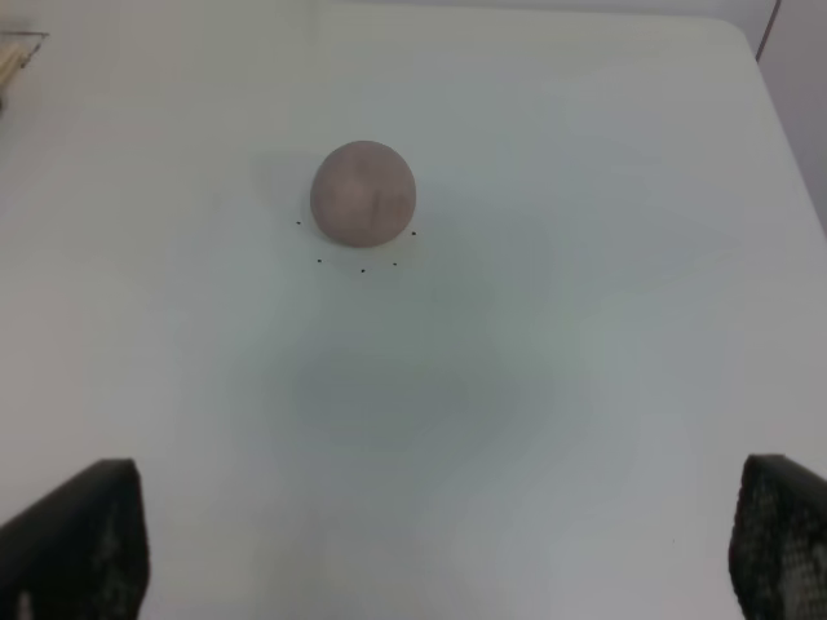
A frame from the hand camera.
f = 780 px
### I'm about to grab the peach at (362, 195). How wide is it?
A. 1.7 cm
B. 6.5 cm
C. 12.7 cm
D. 3.4 cm
B. 6.5 cm

### From this vantage point, how far off is the peach at (362, 195)?
A. 47.2 cm
B. 92.0 cm
A. 47.2 cm

